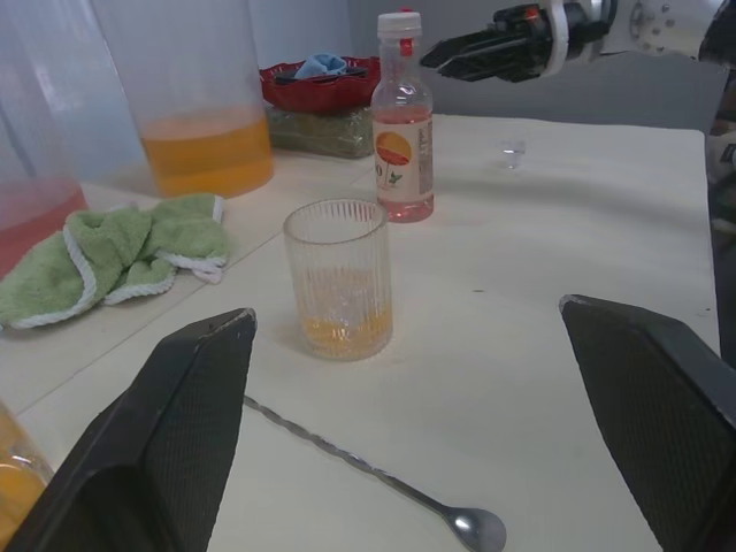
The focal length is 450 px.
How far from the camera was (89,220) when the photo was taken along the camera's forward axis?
404 millimetres

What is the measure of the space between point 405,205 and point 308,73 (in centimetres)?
34.7

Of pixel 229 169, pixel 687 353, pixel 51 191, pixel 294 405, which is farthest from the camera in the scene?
pixel 229 169

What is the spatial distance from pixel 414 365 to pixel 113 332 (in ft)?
0.81

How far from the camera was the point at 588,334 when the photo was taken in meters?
0.09

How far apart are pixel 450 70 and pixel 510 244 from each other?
0.550 ft

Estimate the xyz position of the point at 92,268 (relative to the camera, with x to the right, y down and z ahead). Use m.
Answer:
(-0.236, -0.006, 0.388)

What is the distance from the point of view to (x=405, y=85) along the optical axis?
41.7cm

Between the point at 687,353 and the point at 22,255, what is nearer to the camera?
the point at 687,353

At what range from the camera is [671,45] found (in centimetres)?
37.5

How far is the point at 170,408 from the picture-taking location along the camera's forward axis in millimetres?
63

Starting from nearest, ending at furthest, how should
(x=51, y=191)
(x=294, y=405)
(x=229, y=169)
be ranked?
(x=294, y=405)
(x=51, y=191)
(x=229, y=169)

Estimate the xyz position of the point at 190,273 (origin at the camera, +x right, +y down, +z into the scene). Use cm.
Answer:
(-16.7, -0.2, 42.8)

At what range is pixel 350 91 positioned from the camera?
24.04 inches

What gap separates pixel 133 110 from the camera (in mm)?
526

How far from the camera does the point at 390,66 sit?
1.365 ft

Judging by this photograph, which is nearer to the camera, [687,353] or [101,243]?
[687,353]

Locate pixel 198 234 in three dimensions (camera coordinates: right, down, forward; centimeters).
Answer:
(-16.3, -4.0, 43.8)

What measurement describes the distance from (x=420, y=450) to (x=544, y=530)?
0.07m

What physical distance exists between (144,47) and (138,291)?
0.854ft

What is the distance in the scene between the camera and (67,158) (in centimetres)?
47.3

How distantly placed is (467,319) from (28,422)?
12.13 inches
